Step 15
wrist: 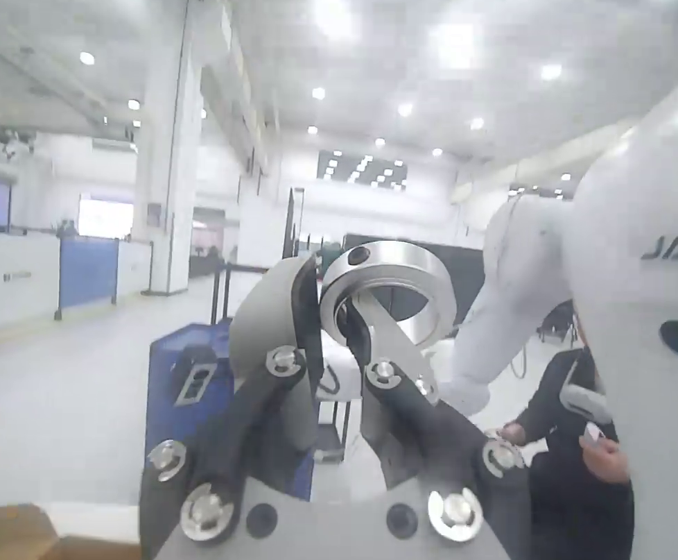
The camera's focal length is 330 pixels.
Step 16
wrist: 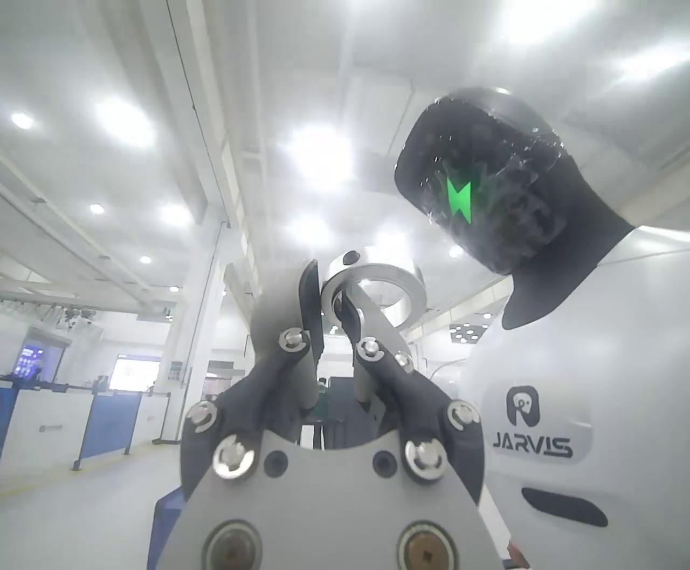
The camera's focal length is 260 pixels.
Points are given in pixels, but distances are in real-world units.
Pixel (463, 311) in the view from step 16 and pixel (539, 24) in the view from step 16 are 6.41 meters apart.
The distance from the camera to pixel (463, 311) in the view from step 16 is 7.55 meters.
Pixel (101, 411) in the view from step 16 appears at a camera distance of 3.71 meters.
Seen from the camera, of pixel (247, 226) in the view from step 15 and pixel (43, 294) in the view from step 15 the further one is pixel (247, 226) in the view from step 15.
